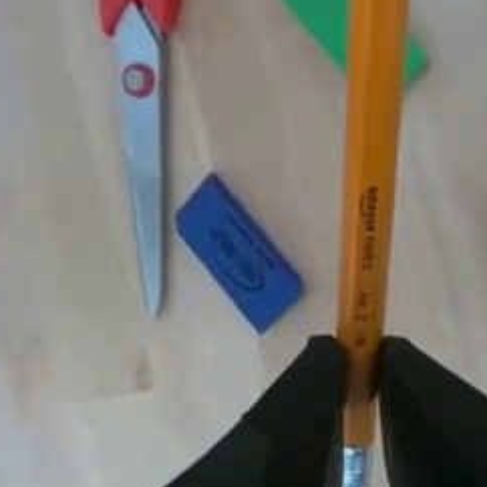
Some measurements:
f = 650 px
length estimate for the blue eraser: 4.8 cm
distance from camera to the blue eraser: 20.4 cm
